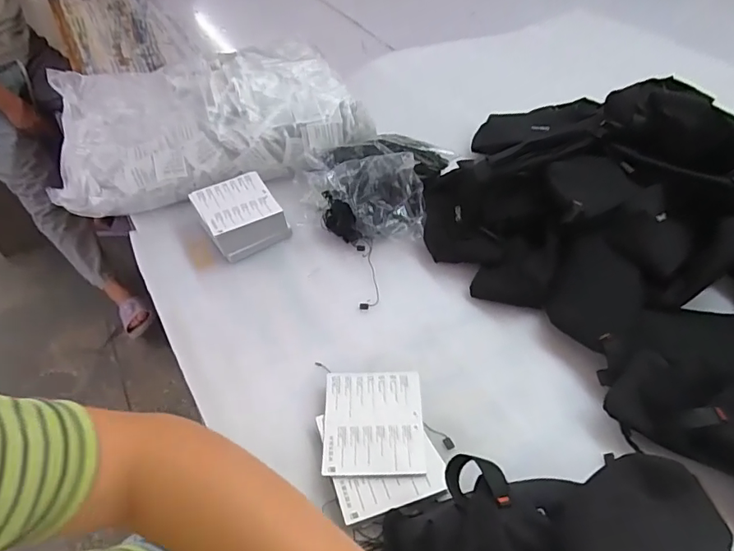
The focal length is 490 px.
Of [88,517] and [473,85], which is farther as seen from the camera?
[473,85]

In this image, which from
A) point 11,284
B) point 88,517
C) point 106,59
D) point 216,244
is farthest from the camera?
point 11,284

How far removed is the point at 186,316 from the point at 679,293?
1.777 ft

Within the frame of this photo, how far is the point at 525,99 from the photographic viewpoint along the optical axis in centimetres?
119.4

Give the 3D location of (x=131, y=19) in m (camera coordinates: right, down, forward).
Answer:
(-0.578, -0.627, 1.206)

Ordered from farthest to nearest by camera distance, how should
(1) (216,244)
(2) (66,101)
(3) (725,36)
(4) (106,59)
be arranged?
(3) (725,36) > (4) (106,59) > (2) (66,101) > (1) (216,244)

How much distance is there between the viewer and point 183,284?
61.1 centimetres

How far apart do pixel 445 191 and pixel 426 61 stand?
483 mm

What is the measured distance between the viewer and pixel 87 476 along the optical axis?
0.249 metres

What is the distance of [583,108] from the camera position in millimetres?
759

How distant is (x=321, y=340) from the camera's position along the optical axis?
54.2 cm

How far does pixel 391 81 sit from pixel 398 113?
0.401 feet

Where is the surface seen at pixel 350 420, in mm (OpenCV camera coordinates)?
(-15, 133, 453)

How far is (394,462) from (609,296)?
0.293 metres

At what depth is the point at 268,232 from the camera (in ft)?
2.029

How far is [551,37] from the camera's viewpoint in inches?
41.25

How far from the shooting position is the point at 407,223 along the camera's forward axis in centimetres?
61.7

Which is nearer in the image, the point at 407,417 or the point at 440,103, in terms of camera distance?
the point at 407,417

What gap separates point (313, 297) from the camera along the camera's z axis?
22.99 inches

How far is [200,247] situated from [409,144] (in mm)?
314

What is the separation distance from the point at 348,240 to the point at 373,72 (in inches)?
20.38

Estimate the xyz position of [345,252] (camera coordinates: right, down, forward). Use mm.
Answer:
(-27, -29, 629)

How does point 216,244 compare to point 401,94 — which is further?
point 401,94
